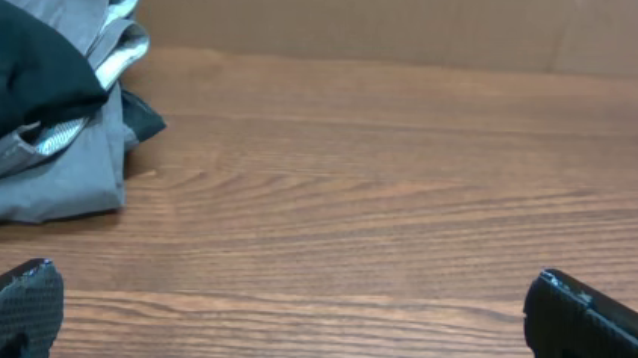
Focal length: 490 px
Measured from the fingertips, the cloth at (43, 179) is 27 centimeters away.
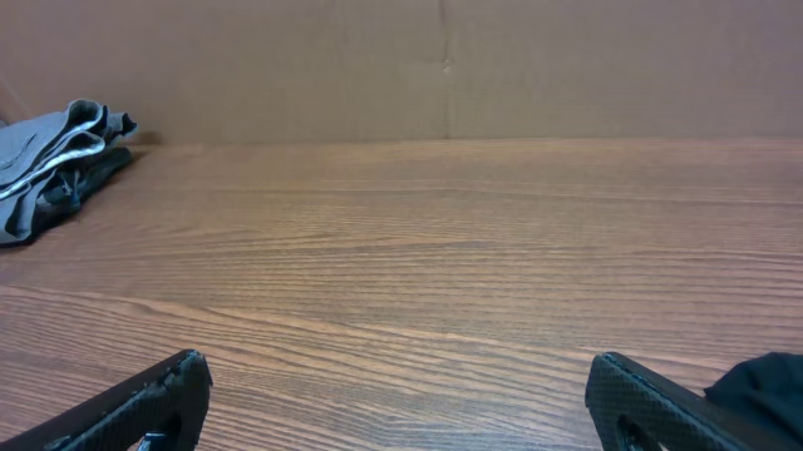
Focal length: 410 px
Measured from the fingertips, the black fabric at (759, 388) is 26 centimeters away.
